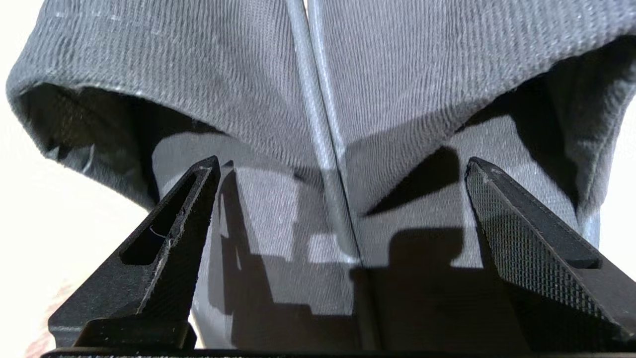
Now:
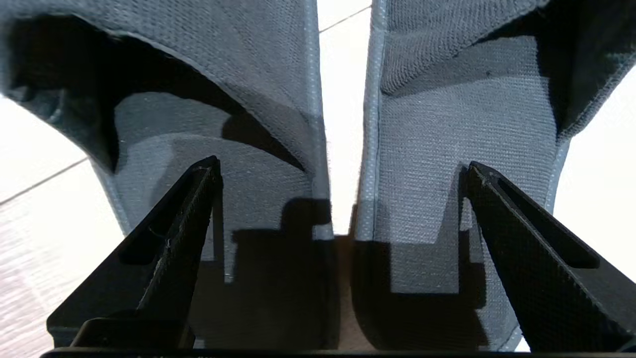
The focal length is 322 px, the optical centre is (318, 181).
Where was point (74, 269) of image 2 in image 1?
out of view
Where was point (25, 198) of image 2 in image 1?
out of view
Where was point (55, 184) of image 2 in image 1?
out of view
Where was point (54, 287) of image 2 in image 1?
out of view
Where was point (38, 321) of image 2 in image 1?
out of view
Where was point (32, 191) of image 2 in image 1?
out of view
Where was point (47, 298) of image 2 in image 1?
out of view
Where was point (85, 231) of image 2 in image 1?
out of view
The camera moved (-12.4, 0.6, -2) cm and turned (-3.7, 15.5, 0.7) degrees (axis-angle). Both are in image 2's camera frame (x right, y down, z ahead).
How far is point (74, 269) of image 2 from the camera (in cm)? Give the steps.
Match in image 1: out of view, so can't triangulate
Depth by eye ≈ 14.2 cm
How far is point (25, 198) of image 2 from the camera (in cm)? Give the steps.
Match in image 1: out of view, so can't triangulate
Depth by eye ≈ 14.0 cm
